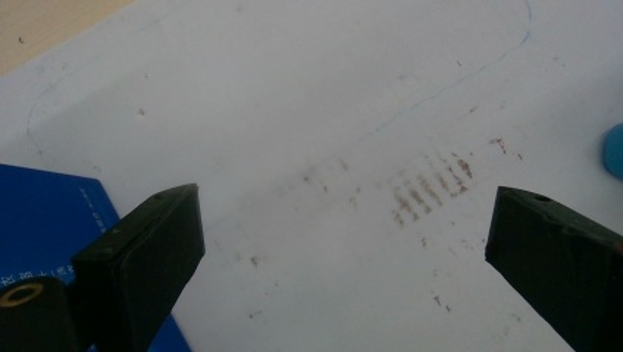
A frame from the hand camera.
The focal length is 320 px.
The spot at (306, 285) or the spot at (13, 233): which one is nearer the camera? Answer in a sentence.
Answer:
The spot at (13, 233) is closest.
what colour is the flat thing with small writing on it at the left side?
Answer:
it's a deep blue.
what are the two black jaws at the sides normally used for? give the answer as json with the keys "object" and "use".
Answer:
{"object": "gripper jaws", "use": "gripping and holding things"}
How much further from the lens than the spot @ (44, 220) is the spot at (544, 147)? Tell me briefly.
Answer:
Estimated 0.060 metres.
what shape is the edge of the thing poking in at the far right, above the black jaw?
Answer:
rounded, like part of a circle
Can you measure the spot @ (44, 220) to the spot at (13, 233)? Answer in a sentence.
Answer:
That's roughly 0.023 metres.
